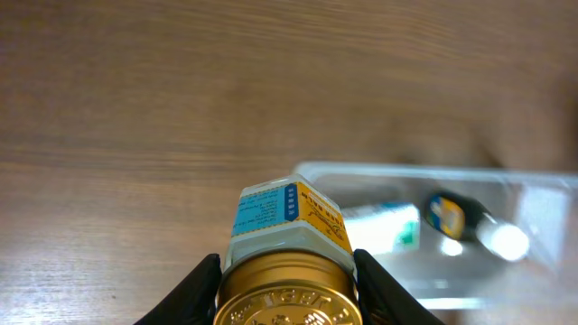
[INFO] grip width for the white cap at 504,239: 1.2 inches
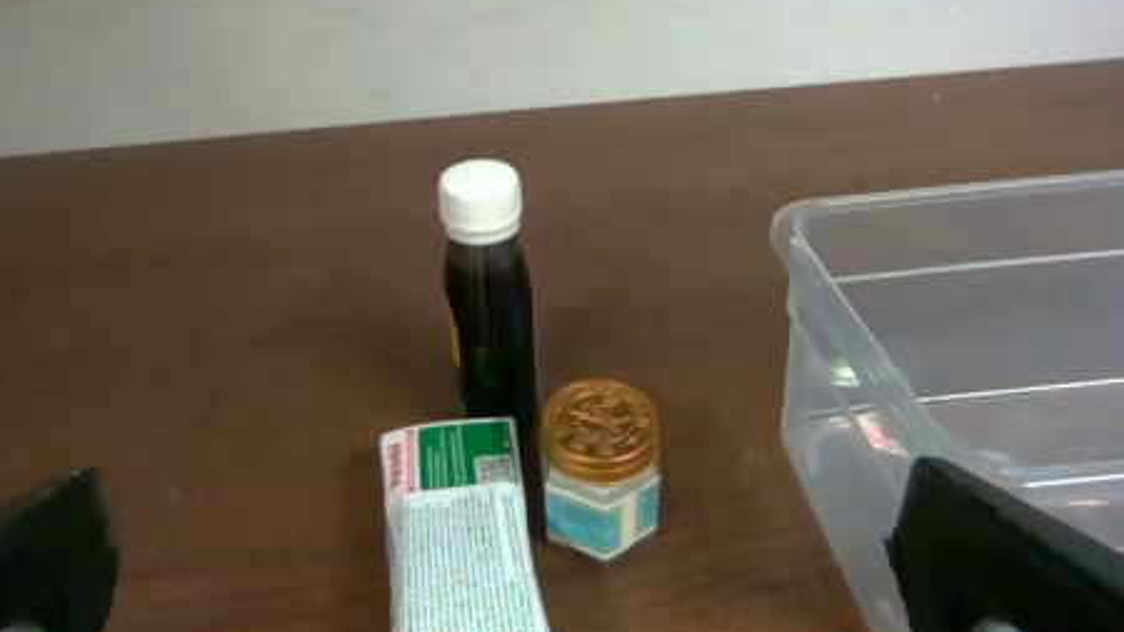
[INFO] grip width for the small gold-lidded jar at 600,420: 1.5 inches
